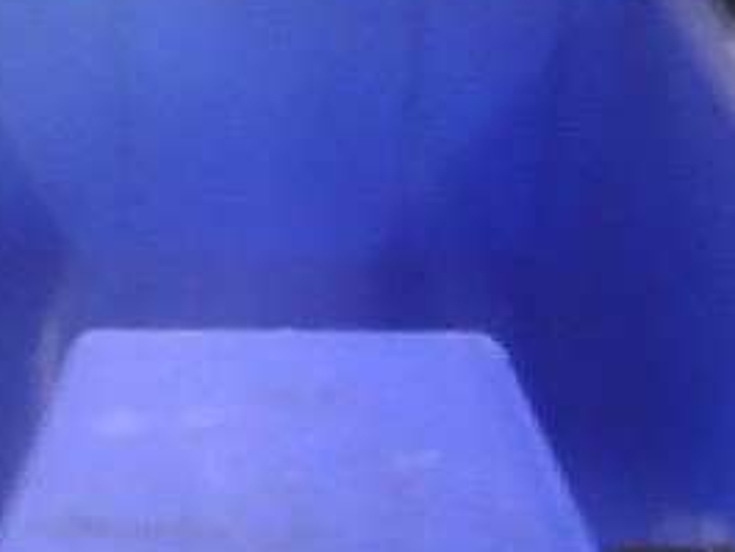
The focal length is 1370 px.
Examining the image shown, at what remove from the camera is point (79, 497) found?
90mm

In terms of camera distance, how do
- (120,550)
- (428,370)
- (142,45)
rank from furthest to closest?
(142,45) > (428,370) > (120,550)

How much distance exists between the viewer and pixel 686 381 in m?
0.515

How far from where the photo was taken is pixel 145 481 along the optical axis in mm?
92

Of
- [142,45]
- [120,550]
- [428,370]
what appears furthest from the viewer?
[142,45]

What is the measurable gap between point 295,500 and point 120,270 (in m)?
0.590

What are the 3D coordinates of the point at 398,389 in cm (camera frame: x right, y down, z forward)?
(0.2, 0.9, 10.3)

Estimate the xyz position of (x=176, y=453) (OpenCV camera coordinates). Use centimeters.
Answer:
(-1.3, 1.2, 9.5)

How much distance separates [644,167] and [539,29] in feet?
0.314

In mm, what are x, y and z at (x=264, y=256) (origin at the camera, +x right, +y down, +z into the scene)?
(-52, -10, 686)

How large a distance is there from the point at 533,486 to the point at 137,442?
0.028m

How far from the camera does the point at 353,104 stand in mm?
655

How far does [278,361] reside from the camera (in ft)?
0.352

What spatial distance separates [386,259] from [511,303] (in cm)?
7.0

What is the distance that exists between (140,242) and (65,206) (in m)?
0.041

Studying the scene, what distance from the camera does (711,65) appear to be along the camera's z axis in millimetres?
507

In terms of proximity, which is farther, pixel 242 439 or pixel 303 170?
pixel 303 170

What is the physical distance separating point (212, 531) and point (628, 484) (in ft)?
1.584

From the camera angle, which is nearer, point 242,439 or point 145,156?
point 242,439

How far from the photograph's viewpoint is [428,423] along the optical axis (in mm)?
99

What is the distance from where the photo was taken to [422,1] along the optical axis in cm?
63.2

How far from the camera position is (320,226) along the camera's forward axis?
0.685 metres

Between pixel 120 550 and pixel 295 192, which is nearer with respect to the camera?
pixel 120 550
